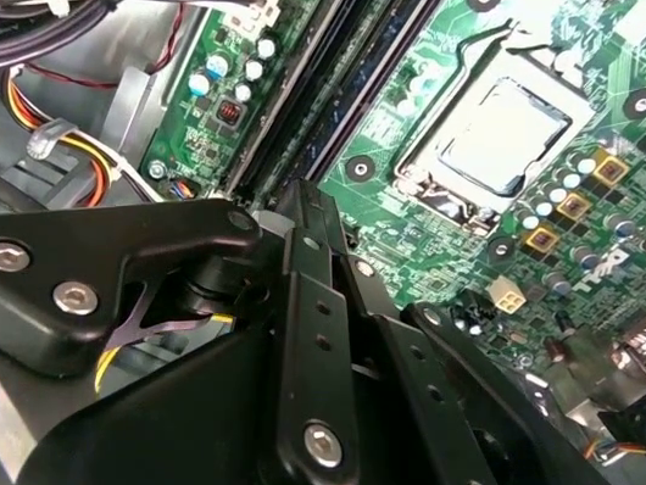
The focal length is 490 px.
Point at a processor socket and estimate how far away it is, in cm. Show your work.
Pixel: (506, 116)
Endpoints: (446, 216), (547, 47)
Span in pixels = √((547 − 446)² + (216 − 47)²) = 197 px
True span ≈ 7.2 cm
Distance from the camera = focal length × true span / span in pixels = 490 × 7.2 / 197 = 17.9 cm
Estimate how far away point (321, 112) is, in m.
0.183
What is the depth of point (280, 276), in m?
0.108
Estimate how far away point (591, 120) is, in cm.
18.2
